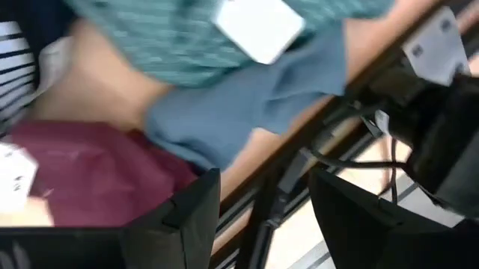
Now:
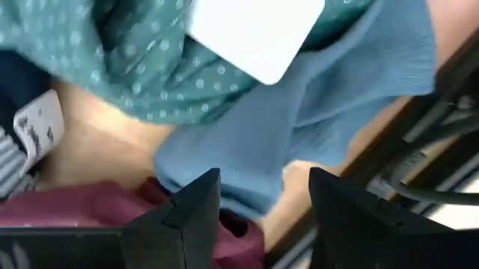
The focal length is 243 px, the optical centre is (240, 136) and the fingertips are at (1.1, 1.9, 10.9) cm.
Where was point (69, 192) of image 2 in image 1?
[69, 126]
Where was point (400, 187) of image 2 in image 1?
[319, 156]
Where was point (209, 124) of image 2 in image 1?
[205, 88]
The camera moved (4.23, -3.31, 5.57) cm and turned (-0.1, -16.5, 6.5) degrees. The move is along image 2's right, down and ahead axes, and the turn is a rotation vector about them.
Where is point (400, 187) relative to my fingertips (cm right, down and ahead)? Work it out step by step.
In image 1: (319, 156)
Lens distortion: small
With the camera's turn undone = (319, 156) rotated by (0.1, 16.5, -6.5) degrees = (409, 144)
Parallax in y = 144 - 187 = -43 px
Pixels from centre = 144 - 136 = 8 px
Depth = (focal length * move down - pixels from centre * move ahead) / parallax = (243 * (-3.31) - 8 * 5.57) / (-43) = (-804.33 - 44.56) / (-43) = -848.89 / (-43) = 19.7 cm
Right of the camera ≈ 13.2 cm
Down from the camera ≈ 4.3 cm
Offset = (right, down, depth) - fingertips = (13.2, 4.3, 19.7) - (1.1, 1.9, 10.9) = (12.1, 2.4, 8.8) cm
Would closing now pinch that exact spot? no
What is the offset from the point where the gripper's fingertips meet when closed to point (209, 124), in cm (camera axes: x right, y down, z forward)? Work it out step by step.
In image 1: (205, 88)
Lens distortion: small
With the camera's turn undone = (205, 88) rotated by (0.1, 16.5, -6.5) degrees = (270, 88)
Parallax in x = 270 - 209 = 61 px
Pixels from centre = 270 - 240 = 30 px
Depth = (focal length * move right - pixels from centre * move ahead) / parallax = (243 * 4.23 - 30 * 5.57) / 61 = (1027.89 - 167.1) / 61 = 860.79 / 61 = 14.1 cm
Right of the camera = (x - centre x) * depth / focal length = (209 - 240) * 14.1 / 243 = -1.8 cm
Down from the camera = (y - centre y) * depth / focal length = (124 - 136) * 14.1 / 243 = -0.7 cm
Offset = (right, down, depth) - fingertips = (-1.8, -0.7, 14.1) - (1.1, 1.9, 10.9) = (-2.9, -2.6, 3.2) cm
Would closing now pinch that exact spot? no
